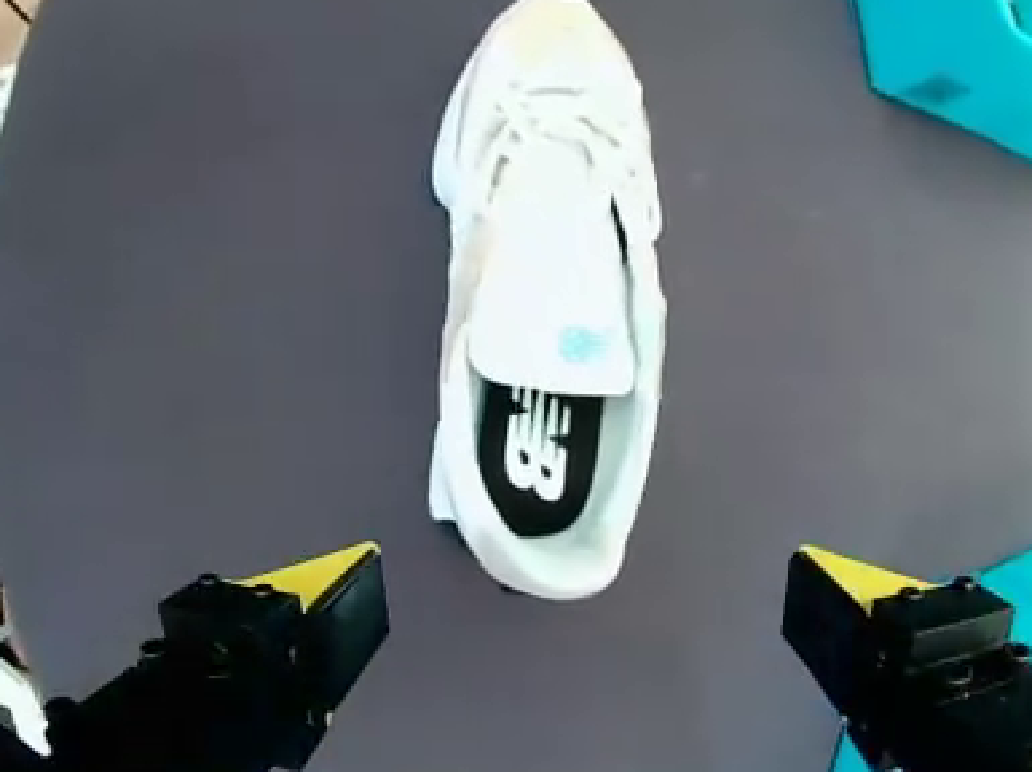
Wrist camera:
Question: If you swept your eyes up from the bottom edge of the picture, which of the tongue or the shoe would you come to first?
Answer: the tongue

Question: If you scatter-plot the objects' pixel coordinates on matplotlib's default y-up axes without inverting them, which of the tongue or the shoe is plotted higher?
Answer: the tongue

